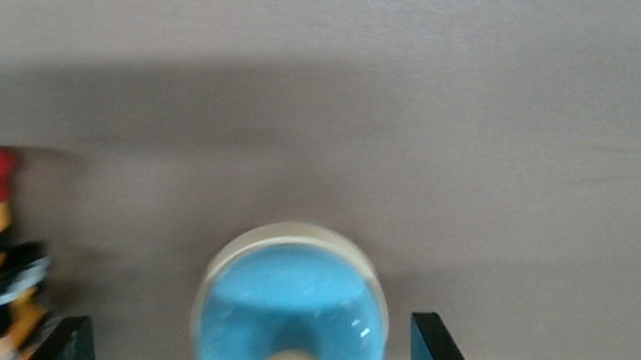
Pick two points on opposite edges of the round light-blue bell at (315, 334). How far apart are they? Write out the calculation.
Actual span ≈ 5.7 cm
Endpoints: (195, 314), (385, 346)
Span in the image = √((385 - 195)² + (346 - 314)²) = 193 px
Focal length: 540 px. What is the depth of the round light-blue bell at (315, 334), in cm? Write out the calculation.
Distance from the camera = focal length · actual span / span in the image = 540 · 5.7 / 193 = 15.9 cm
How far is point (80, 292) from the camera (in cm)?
18.6
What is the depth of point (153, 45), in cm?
17.2
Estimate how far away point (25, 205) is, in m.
0.181
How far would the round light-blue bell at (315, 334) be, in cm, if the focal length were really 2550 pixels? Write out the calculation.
Distance from the camera = focal length · actual span / span in the image = 2550 · 5.7 / 193 = 75.3 cm
